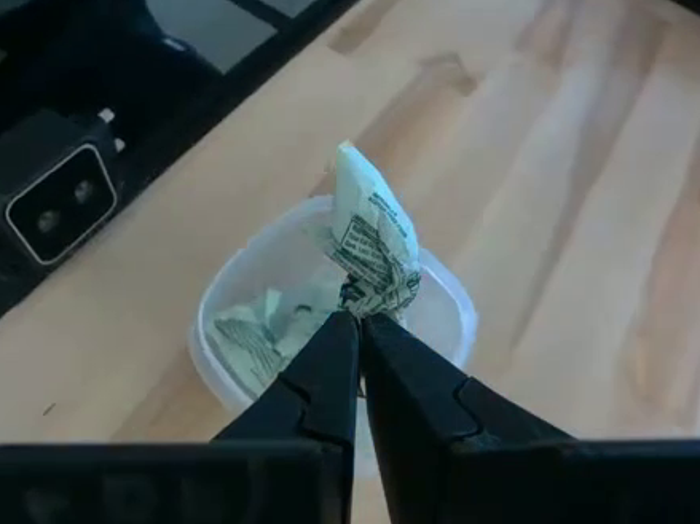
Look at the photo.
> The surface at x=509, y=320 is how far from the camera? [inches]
10.0 in
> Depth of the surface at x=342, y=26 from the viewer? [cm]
33.1 cm
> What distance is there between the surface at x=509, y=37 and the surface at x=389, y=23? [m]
0.084 m
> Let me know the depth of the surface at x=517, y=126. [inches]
12.5 in
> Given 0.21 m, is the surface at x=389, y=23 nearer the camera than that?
no
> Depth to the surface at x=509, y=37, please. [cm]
35.8 cm
